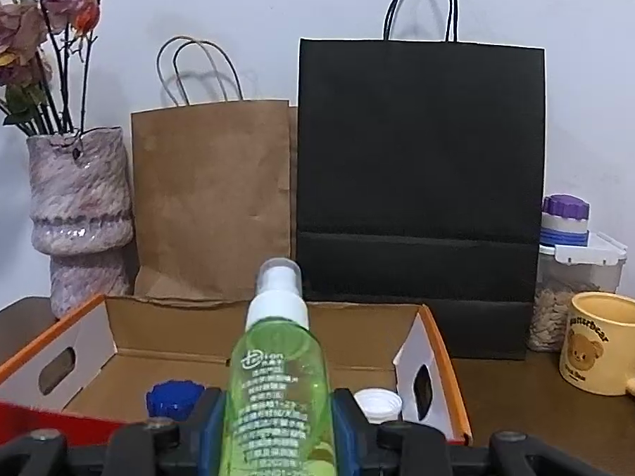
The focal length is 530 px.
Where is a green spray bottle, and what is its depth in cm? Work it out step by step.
Position in the image: (274, 403)
Opposite edges: (226, 401), (331, 401)
Apparent size = 331 − 226 = 105 px
True size ≈ 2.5 cm
Distance from the camera = focal length × true size / apparent size = 530 × 2.5 / 105 = 12.6 cm
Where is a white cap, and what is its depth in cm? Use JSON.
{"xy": [379, 403], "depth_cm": 41.7}
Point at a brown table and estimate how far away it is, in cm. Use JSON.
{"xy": [623, 440], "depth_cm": 35.9}
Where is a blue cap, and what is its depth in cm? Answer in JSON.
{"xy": [173, 398], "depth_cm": 42.8}
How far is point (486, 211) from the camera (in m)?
0.490
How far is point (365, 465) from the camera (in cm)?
9.3
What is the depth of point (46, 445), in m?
0.083
